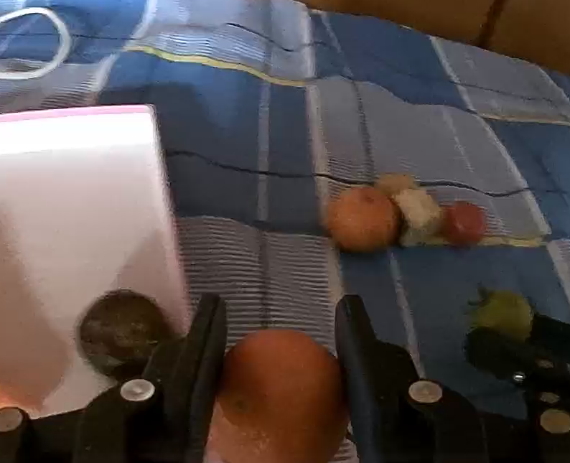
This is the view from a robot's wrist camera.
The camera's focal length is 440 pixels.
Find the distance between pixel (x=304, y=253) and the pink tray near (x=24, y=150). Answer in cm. 19 centimeters.
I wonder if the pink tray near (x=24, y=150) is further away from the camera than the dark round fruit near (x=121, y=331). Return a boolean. True
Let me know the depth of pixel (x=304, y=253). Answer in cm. 25 centimeters.
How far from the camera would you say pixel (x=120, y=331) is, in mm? 173 millimeters.
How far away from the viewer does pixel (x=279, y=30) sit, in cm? 39 centimeters.
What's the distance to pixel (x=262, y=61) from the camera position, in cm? 36 centimeters.
